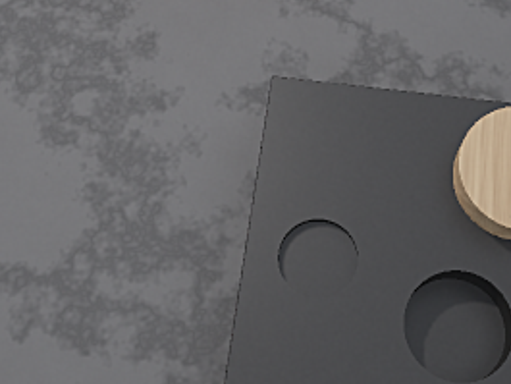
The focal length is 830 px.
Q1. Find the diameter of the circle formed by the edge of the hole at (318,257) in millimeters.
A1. 30 millimetres.

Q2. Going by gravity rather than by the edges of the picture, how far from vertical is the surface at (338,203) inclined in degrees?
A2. 90 degrees.

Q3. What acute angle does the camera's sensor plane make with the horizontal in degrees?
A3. 18 degrees.

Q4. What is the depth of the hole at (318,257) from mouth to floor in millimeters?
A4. 4 millimetres.

